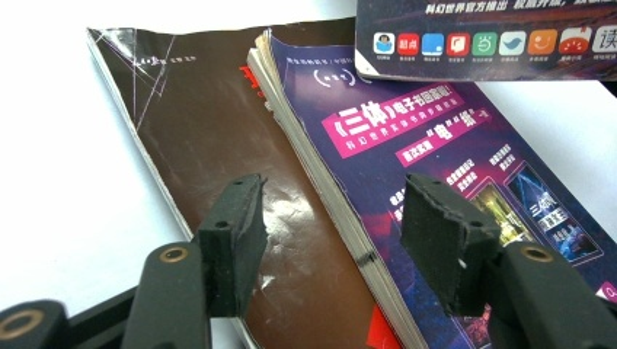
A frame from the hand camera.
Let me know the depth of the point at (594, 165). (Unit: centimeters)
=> 28 cm.
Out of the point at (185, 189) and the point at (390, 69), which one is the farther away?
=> The point at (390, 69).
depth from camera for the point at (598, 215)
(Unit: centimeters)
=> 24 cm.
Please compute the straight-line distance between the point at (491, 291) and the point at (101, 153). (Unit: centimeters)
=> 15 cm.
